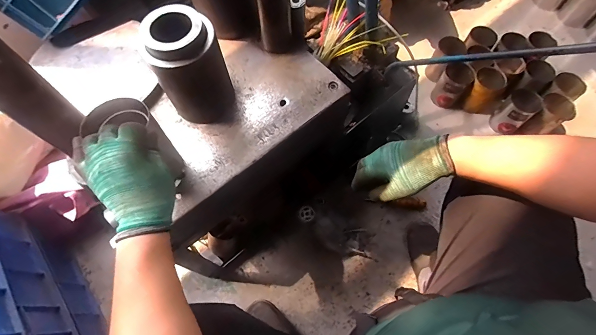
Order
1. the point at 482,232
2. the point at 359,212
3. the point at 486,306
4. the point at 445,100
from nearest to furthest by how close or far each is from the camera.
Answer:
the point at 486,306 < the point at 482,232 < the point at 359,212 < the point at 445,100

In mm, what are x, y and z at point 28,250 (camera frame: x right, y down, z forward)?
(-638, 197, 763)

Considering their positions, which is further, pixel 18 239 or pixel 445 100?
pixel 445 100

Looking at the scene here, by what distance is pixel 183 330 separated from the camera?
0.366 metres

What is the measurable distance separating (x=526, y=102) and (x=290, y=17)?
2.711 ft

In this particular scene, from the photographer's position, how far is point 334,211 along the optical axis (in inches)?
37.38

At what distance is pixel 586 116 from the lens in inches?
45.53

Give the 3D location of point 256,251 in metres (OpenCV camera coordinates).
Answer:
(-0.117, 0.239, 0.917)

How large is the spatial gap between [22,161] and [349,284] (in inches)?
35.71

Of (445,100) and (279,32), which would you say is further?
(445,100)

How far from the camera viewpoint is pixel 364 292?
0.876 m

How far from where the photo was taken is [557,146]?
391 mm

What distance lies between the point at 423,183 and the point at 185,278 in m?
0.721

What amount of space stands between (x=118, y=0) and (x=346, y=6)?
1.661 ft

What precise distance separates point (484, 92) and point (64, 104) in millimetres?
1078

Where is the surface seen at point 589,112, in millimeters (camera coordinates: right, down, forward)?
(1033, -193, 1143)

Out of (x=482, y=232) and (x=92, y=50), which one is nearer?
(x=482, y=232)

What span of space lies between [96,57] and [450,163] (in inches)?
26.31

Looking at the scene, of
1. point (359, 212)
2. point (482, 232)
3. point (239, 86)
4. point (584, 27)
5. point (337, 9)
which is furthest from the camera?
point (584, 27)

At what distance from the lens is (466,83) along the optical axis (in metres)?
1.023

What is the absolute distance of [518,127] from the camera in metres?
1.012

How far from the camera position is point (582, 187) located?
0.383 metres

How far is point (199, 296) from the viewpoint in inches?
33.64
